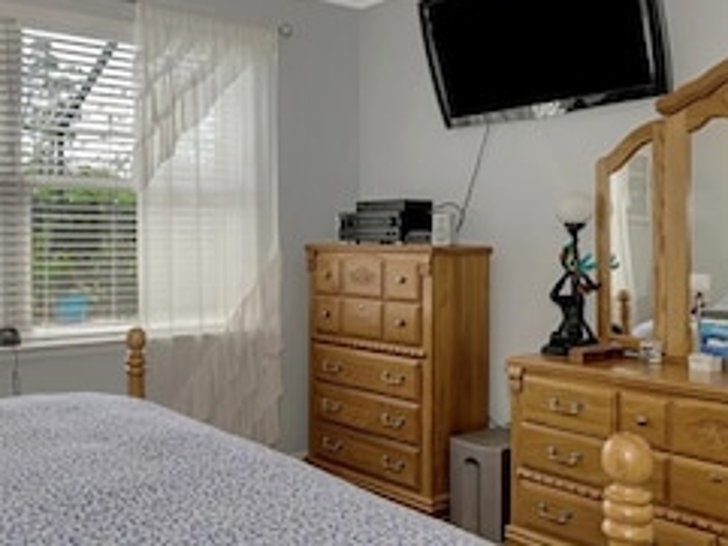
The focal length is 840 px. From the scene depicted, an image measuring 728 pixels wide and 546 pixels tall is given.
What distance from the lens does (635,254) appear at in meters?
3.51

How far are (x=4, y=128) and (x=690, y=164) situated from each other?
271cm

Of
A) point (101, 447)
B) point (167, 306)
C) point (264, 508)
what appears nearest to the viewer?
point (264, 508)

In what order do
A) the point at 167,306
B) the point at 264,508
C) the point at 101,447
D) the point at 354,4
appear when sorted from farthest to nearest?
the point at 354,4, the point at 167,306, the point at 101,447, the point at 264,508

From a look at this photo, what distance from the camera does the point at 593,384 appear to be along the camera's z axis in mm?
3193

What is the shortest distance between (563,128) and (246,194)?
4.82ft

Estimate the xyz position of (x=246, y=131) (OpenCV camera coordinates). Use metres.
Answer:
(-0.60, -0.70, 4.06)

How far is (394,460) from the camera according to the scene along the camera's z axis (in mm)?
3935

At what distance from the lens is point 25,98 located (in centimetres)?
340

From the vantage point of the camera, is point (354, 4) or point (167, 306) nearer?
point (167, 306)

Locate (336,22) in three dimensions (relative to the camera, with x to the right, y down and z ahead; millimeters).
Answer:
(-170, -1360, 4508)

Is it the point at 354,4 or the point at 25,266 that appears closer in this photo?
the point at 25,266

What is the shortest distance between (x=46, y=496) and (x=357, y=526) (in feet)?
1.89

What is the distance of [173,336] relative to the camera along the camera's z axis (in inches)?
151

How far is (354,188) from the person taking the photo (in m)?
4.67

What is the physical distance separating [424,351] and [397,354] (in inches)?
6.2

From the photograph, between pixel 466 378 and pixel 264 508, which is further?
pixel 466 378

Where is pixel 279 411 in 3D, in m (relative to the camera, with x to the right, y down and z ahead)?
(-0.45, 0.69, 4.28)

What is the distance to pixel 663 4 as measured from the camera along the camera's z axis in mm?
3405

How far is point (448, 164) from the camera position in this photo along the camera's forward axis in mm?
4240

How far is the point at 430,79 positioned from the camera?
4.27 m

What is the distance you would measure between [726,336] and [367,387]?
1512 millimetres

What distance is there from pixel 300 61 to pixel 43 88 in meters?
1.41
